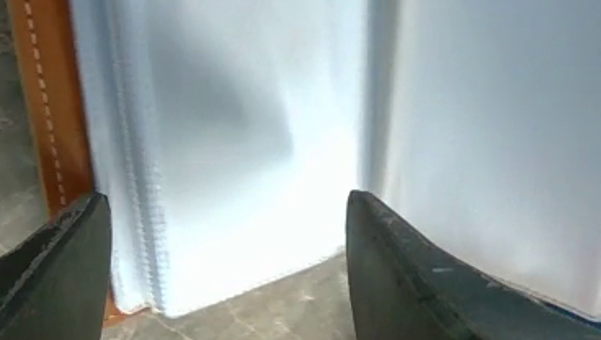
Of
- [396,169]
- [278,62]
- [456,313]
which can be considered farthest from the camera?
[396,169]

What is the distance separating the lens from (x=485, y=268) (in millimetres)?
173

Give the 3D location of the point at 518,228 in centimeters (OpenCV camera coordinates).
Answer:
(4.8, 1.2, 16.2)

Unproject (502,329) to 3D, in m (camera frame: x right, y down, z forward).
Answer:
(0.022, 0.018, 0.083)

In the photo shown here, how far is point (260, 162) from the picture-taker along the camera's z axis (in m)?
0.156

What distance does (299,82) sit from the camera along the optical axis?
15.2cm

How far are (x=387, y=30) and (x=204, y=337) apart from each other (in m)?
0.098

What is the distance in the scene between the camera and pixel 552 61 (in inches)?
5.56

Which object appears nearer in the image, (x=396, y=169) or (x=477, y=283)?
(x=477, y=283)

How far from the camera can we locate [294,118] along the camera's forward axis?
0.156 m

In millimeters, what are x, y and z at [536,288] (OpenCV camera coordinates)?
(53, 26, 167)

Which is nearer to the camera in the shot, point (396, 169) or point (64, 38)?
point (64, 38)

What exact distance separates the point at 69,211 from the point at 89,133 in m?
0.018

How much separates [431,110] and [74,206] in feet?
0.266

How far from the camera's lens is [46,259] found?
10.3 cm

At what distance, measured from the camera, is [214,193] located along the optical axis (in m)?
0.152

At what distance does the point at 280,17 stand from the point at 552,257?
79mm

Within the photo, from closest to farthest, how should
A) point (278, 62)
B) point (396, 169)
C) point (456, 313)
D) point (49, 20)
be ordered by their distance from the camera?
point (456, 313) < point (49, 20) < point (278, 62) < point (396, 169)

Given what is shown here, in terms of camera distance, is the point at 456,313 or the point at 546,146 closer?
the point at 456,313

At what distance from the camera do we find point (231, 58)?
141 millimetres

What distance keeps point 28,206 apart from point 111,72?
40 millimetres

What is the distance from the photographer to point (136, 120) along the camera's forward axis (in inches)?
5.35
